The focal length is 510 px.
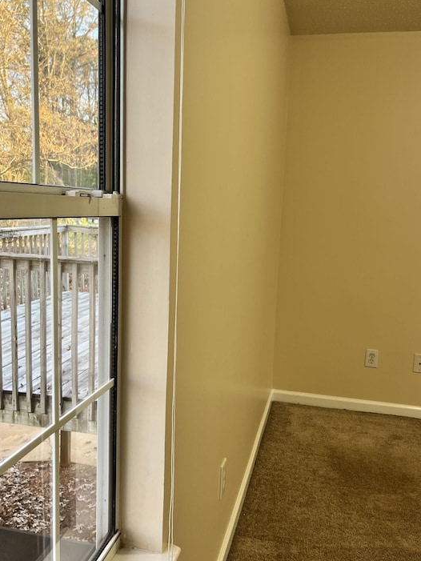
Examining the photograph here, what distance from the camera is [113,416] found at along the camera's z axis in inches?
38.9

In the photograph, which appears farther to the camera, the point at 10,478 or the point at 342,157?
the point at 342,157

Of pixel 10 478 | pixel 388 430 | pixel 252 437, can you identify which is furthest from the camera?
pixel 388 430

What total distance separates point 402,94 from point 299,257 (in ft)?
3.61

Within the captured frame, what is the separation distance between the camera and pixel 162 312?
37.3 inches

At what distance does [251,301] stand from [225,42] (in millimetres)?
1083

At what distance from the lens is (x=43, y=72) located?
697 millimetres

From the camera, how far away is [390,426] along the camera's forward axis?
9.70 ft

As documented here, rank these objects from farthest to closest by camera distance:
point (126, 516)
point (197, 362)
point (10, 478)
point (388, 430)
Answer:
point (388, 430), point (197, 362), point (126, 516), point (10, 478)

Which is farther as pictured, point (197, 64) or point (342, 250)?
point (342, 250)

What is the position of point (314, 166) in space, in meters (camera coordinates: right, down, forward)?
(0.63, -0.69, 3.06)

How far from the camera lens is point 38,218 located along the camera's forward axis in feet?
2.27

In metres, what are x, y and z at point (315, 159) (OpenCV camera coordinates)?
(0.63, -0.73, 3.06)

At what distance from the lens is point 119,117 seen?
91 cm

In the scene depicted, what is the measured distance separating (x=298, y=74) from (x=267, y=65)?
3.26 feet

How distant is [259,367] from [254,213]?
35.2 inches

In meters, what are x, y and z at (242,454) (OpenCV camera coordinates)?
(0.13, 0.71, 2.08)

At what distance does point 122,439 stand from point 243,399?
42.4 inches

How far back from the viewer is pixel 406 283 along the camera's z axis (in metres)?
3.05

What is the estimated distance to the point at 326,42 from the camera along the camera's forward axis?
296cm

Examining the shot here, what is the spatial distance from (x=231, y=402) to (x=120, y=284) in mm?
905

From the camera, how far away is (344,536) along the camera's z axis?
1920 millimetres

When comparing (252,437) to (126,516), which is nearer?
(126,516)
